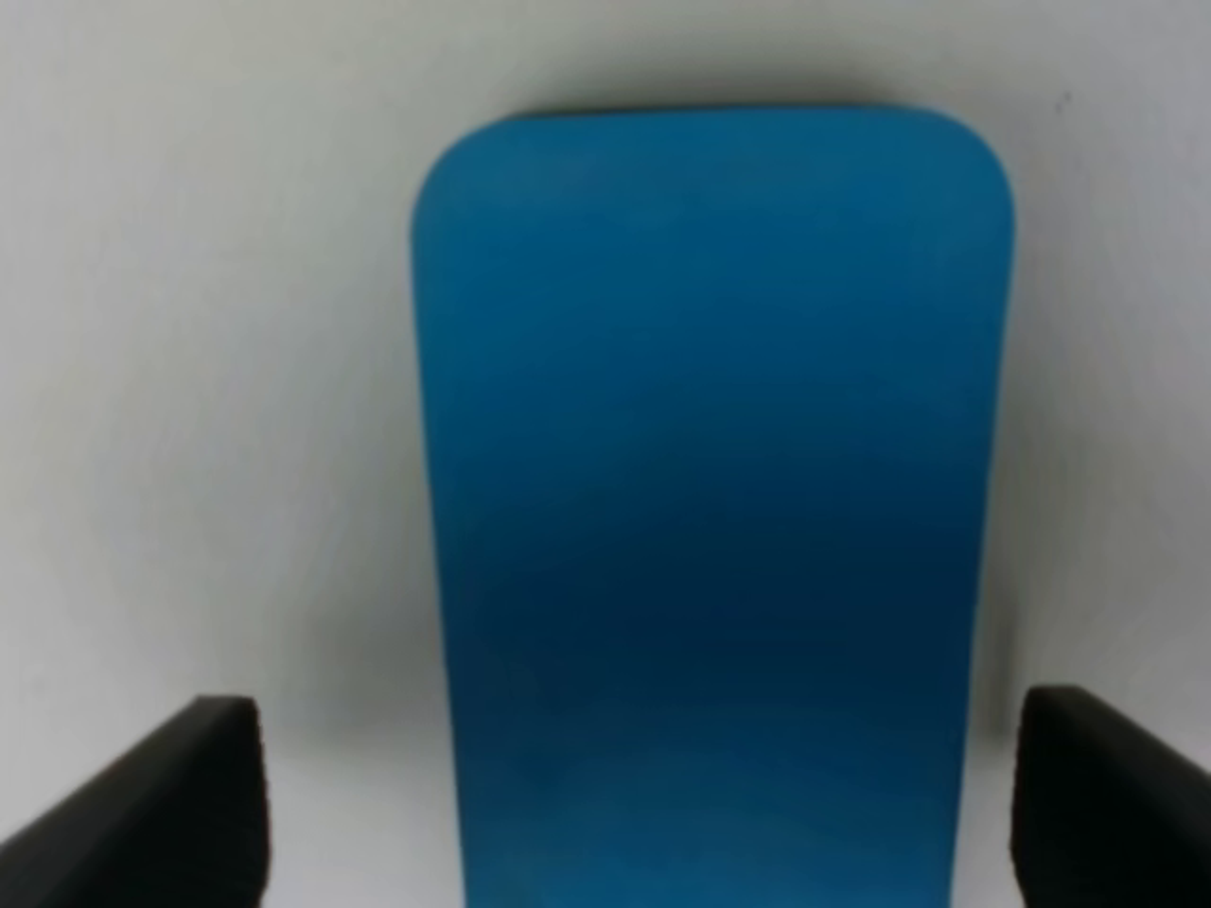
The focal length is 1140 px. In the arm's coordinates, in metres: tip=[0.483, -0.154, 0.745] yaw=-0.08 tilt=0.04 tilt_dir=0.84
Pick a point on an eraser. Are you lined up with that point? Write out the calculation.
Eraser: pixel (710, 492)
Going straight down, the gripper lands at: (649, 753)
Offset right in the image: about 0.005 m
Offset up in the image: about 0.031 m
Image right, in the arm's axes = (cos(yaw), sin(yaw)) = (cos(-0.08), sin(-0.08)) = (0.997, -0.080)
Image up, in the arm's axes = (-sin(yaw), cos(yaw)) = (0.080, 0.997)
Move = offset right * image right + offset up * image up = 0.005 * (0.997, -0.080) + 0.031 * (0.080, 0.997) = (0.007, 0.031) m
Target = tip + move = (0.483, -0.154) + (0.007, 0.031) = (0.490, -0.123) m
Length of the move = sqrt(0.007^2 + 0.031^2) = 0.032 m
Lined up (within 0.02 m)? 0.032 >= 0.02, so no
